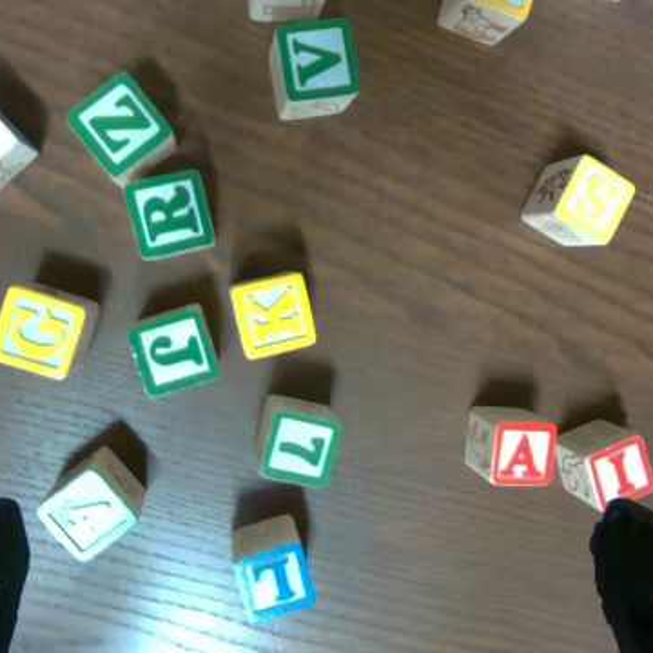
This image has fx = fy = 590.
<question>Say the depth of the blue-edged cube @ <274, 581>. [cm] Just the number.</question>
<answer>24.9</answer>
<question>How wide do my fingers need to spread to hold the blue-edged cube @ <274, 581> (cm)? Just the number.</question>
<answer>3.0</answer>
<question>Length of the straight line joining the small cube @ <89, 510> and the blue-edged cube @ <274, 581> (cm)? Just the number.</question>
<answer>8.2</answer>
